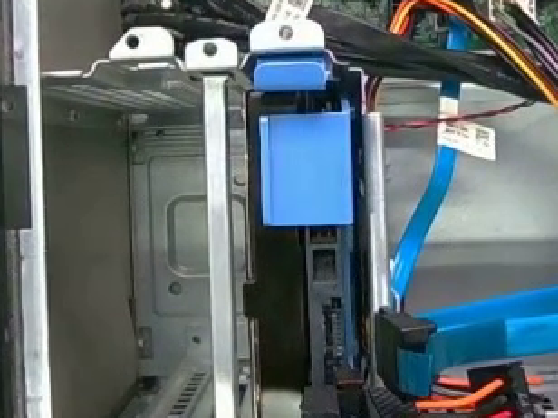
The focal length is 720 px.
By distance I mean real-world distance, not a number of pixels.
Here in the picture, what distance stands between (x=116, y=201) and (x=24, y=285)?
0.459 feet

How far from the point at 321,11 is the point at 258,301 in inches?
4.29

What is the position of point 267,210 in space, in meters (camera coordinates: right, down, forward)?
(-0.003, 0.000, 0.169)

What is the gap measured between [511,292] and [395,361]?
7.77 inches

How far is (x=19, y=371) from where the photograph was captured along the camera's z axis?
16.6cm

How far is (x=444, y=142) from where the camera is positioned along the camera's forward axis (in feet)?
0.844

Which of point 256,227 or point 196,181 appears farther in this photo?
point 196,181

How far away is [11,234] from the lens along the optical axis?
16.3 cm

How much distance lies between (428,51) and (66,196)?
0.133m

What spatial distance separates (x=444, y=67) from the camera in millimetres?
251

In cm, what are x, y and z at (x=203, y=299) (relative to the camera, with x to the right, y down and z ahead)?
(-3.3, 4.0, 33.0)

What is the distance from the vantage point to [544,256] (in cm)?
32.4

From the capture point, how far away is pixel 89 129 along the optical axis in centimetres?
26.7

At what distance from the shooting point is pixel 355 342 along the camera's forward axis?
17.8cm

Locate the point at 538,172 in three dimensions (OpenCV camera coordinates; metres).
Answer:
(0.118, -0.017, 0.322)

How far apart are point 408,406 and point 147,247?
0.674 ft

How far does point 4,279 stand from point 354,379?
82 mm

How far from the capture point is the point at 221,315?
0.576 ft

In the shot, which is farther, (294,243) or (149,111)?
(149,111)

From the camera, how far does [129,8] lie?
0.301 metres

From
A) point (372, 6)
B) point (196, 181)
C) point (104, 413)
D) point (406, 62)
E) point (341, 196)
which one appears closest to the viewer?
point (341, 196)

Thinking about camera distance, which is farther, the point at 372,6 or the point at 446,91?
the point at 372,6

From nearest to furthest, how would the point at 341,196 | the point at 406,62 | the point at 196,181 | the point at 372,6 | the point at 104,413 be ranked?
the point at 341,196 < the point at 406,62 < the point at 104,413 < the point at 372,6 < the point at 196,181
